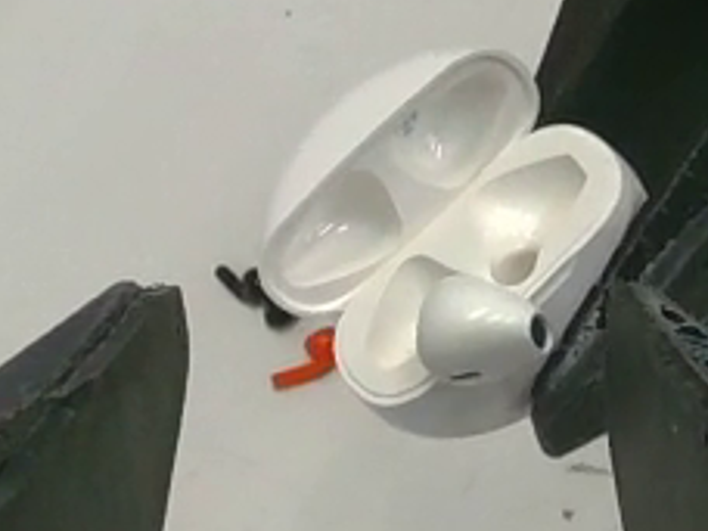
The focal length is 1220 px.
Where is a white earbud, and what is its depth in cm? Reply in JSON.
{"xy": [479, 333], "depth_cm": 16.0}
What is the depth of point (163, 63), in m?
0.602
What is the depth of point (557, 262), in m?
0.161
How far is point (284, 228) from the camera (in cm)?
16.7
